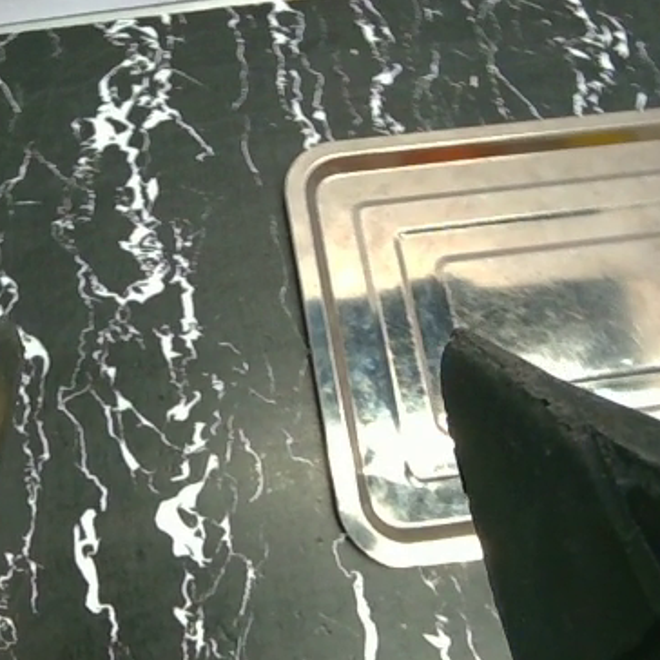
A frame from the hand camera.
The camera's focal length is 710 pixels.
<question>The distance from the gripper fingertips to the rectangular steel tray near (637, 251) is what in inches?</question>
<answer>15.7</answer>
